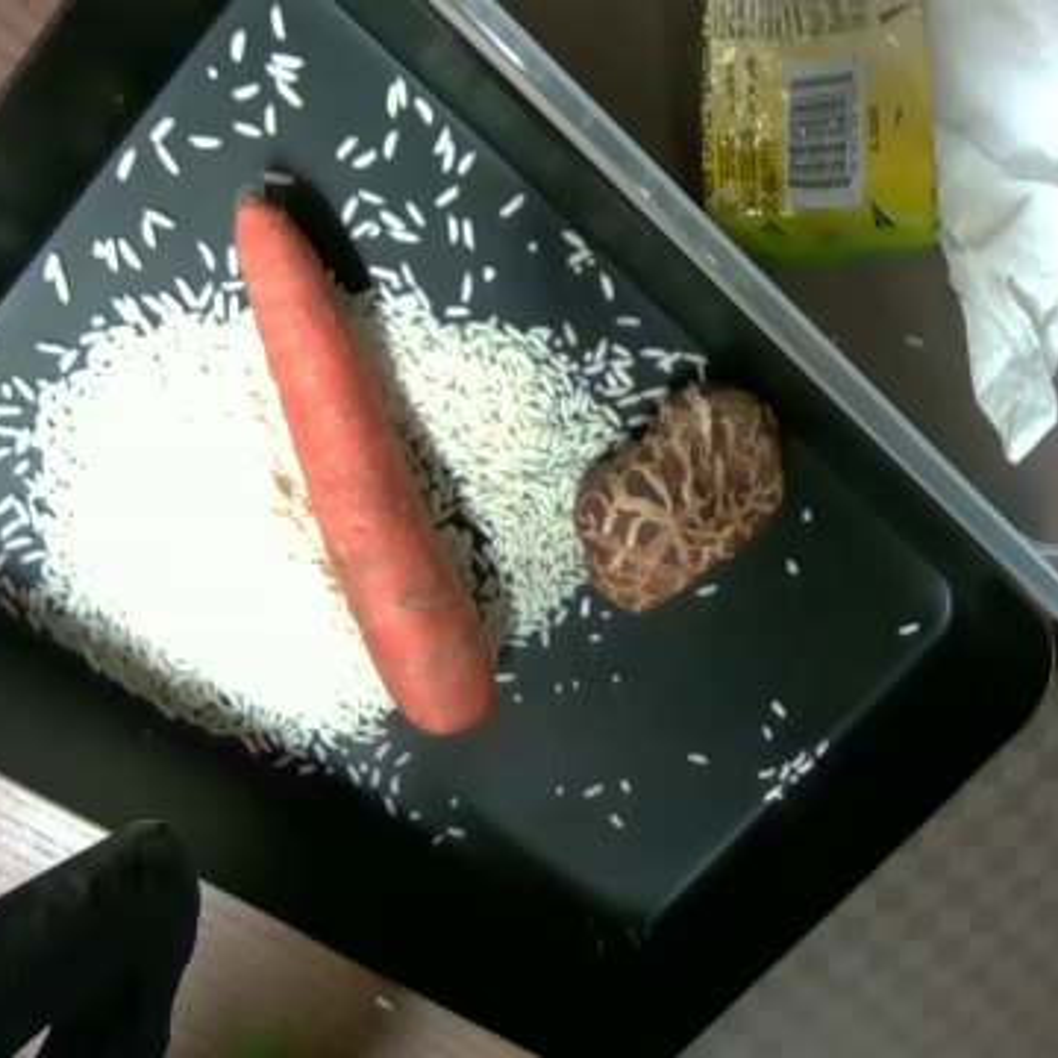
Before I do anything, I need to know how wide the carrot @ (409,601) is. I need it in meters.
0.022m
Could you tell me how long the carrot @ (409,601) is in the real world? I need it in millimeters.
132mm
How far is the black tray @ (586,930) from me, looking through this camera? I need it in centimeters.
30.7cm
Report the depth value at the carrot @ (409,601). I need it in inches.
9.0in
